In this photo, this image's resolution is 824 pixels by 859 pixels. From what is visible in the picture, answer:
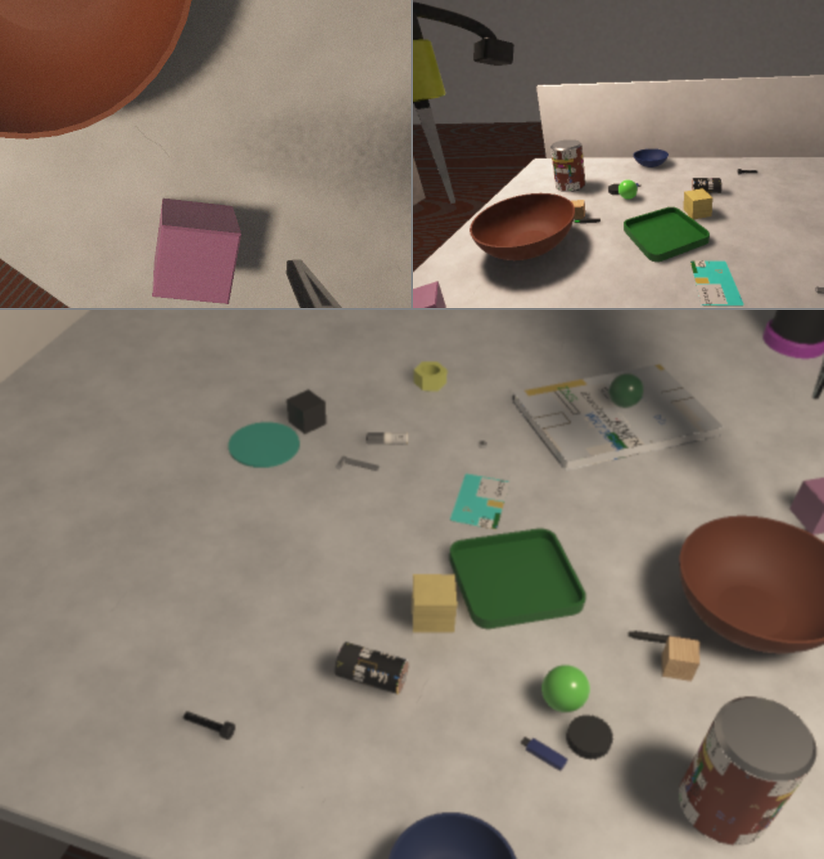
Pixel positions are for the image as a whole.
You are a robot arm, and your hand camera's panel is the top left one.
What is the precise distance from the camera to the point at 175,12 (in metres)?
0.25

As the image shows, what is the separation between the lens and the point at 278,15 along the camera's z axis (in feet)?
0.98

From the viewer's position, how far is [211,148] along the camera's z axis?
31.8 centimetres

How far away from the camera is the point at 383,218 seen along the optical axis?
0.34 m

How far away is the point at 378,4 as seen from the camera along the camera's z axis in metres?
0.30

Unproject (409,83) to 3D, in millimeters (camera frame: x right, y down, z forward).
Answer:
(126, -44, 316)

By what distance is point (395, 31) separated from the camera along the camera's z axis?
12.06 inches

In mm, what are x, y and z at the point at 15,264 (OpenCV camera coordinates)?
(-124, 72, 329)

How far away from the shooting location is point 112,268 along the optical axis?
335 mm

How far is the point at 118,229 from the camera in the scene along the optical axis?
328mm
